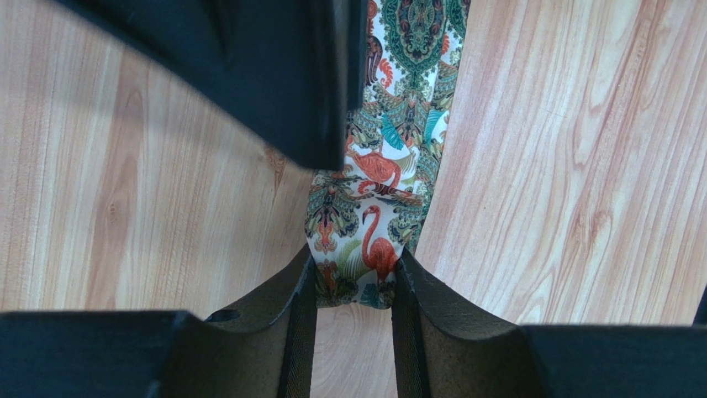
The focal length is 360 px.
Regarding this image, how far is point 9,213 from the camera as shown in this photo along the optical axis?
0.502ft

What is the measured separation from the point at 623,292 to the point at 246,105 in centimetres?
17.9

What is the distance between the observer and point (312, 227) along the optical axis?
4.69 inches

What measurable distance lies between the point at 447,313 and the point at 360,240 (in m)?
0.045

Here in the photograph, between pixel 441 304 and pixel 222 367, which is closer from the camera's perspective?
pixel 222 367

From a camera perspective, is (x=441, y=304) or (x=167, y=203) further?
(x=167, y=203)

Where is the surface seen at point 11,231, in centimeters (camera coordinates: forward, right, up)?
(15.4, -15.0, -1.2)

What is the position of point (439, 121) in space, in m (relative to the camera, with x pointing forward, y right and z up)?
(0.124, 0.028, 0.028)

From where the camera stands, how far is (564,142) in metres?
0.154

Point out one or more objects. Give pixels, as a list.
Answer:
- tie (378,166)

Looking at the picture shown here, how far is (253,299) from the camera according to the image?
8.4 centimetres

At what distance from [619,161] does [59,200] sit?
0.244 metres

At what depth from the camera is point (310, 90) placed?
0.251 feet

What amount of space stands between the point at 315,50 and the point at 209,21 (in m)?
0.021

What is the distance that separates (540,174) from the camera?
0.155 meters

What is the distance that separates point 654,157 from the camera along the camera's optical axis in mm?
155

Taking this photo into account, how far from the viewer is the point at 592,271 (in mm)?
161
